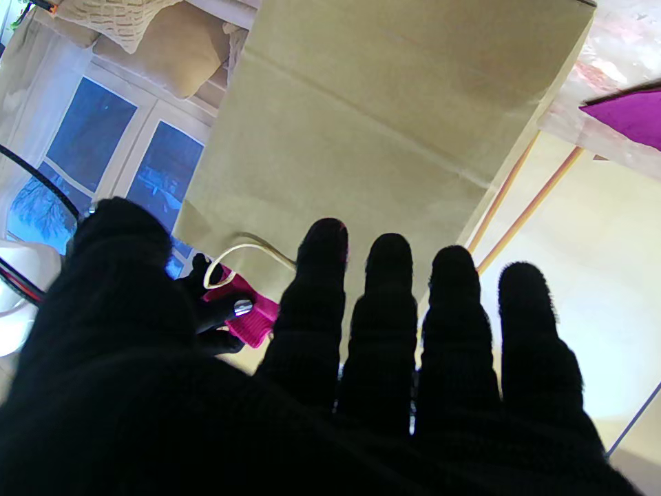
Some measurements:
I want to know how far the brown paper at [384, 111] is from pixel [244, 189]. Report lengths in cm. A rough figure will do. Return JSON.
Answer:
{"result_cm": 12}
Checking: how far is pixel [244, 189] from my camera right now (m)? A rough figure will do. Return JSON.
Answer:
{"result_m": 0.29}
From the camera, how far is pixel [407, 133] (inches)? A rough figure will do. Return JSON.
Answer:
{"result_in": 9}
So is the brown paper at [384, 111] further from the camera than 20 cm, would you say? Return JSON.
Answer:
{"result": true}
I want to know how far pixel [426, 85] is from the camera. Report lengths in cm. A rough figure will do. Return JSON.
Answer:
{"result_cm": 23}
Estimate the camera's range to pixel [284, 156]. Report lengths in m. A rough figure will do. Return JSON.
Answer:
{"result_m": 0.27}
